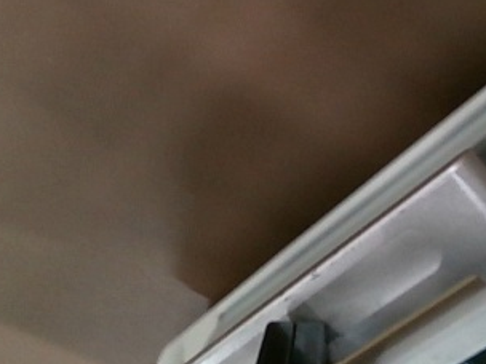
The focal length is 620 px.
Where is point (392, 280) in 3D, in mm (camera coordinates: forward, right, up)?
(232, 57, -37)

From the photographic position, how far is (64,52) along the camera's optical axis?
30.1 centimetres

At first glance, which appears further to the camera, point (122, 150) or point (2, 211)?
point (2, 211)

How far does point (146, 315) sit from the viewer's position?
0.433 m

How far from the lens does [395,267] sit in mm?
228

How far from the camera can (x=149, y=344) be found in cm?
45.4

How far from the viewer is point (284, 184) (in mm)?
350

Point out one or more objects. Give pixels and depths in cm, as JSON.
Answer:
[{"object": "handle", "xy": [424, 244], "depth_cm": 21.9}]

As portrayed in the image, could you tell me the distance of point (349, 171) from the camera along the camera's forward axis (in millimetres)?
341

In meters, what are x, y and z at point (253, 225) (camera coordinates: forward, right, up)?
(0.372, 0.007, -0.026)

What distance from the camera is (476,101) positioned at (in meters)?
0.277

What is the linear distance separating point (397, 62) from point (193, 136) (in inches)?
4.42

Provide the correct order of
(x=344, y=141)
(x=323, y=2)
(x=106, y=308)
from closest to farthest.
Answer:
1. (x=323, y=2)
2. (x=344, y=141)
3. (x=106, y=308)

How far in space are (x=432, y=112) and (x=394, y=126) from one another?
0.022 metres

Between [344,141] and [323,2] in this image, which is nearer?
[323,2]

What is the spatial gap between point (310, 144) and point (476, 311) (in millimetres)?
138

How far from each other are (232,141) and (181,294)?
131mm

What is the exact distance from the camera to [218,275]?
1.324 ft
